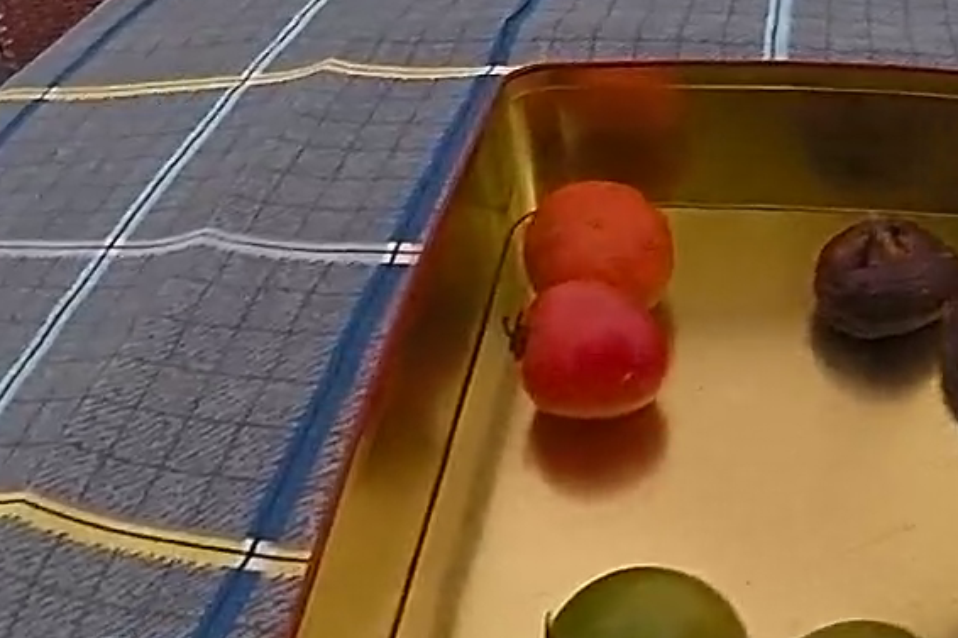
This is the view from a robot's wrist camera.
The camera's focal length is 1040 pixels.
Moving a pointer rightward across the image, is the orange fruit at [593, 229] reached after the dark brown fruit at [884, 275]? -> No
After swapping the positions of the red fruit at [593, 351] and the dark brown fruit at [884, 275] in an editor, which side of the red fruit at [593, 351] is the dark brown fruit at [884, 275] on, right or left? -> Left
